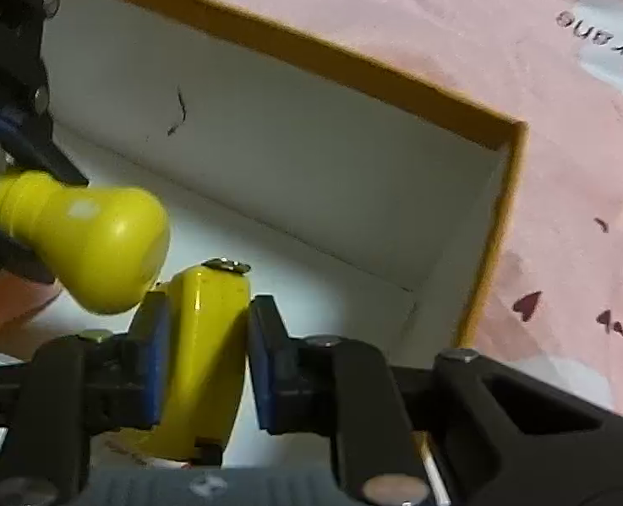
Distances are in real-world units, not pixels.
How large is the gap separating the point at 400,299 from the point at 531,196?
3.21 inches

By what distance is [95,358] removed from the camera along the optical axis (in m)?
0.10

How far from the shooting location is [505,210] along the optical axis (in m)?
0.17

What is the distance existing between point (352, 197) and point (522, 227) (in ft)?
0.28

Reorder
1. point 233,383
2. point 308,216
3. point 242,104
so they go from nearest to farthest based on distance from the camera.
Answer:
point 233,383, point 242,104, point 308,216

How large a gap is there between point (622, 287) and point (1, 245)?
0.967 feet

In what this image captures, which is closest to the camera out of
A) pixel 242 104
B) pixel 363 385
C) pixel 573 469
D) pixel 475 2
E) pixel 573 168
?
pixel 573 469

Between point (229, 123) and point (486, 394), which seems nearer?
point (486, 394)

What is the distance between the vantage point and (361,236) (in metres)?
0.27

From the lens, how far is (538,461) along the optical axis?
6.7 cm

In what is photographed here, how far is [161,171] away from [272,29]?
0.11 metres

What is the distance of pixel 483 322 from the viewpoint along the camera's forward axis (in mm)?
265

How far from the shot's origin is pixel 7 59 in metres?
0.14

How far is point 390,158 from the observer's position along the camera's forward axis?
0.23 m

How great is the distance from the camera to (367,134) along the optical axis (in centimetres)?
22.1

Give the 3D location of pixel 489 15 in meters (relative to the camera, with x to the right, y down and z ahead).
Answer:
(0.131, -0.162, 0.414)

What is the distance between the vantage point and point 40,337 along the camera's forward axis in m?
0.23

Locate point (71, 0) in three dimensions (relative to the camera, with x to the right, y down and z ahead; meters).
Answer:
(-0.094, -0.100, 0.224)

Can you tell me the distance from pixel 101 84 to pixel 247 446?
0.16 metres

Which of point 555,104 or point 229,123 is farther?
point 555,104

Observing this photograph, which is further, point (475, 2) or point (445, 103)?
point (475, 2)

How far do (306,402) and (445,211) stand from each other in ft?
0.49

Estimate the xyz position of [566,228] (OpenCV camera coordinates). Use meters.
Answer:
(0.123, -0.008, 0.288)
